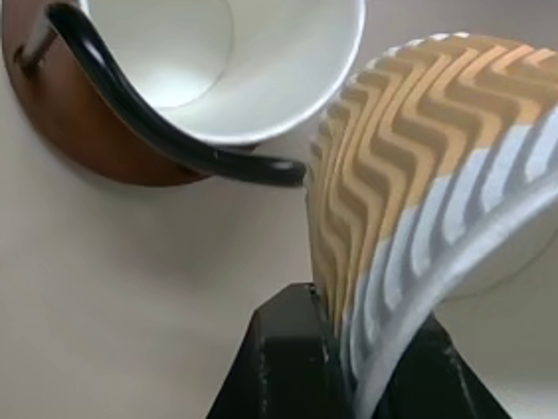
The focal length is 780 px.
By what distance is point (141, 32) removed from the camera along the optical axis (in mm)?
286

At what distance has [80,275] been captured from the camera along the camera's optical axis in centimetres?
28.5

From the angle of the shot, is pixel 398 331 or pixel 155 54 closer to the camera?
pixel 398 331

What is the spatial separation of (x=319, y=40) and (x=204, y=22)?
0.074 m

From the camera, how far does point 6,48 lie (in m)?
0.269

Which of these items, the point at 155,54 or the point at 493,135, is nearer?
the point at 493,135

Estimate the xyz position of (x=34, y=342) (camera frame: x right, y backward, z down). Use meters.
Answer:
(-0.089, -0.280, 0.049)

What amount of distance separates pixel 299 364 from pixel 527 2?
323mm

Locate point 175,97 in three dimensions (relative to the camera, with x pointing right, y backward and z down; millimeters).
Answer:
(-39, -293, -42)

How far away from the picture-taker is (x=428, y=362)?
0.069 m

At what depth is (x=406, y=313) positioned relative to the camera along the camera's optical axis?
68 mm

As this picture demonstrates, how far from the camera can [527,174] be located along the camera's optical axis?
2.69 inches

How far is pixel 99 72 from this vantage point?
0.551ft

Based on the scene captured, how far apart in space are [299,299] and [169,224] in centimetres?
21.9

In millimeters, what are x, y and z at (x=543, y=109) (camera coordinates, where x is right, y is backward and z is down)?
(25, -74, -9)

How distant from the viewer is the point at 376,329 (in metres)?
0.070

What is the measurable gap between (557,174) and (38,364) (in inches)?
9.81

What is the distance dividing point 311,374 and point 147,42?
238 millimetres

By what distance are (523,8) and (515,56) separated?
0.276 m

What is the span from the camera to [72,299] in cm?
28.5
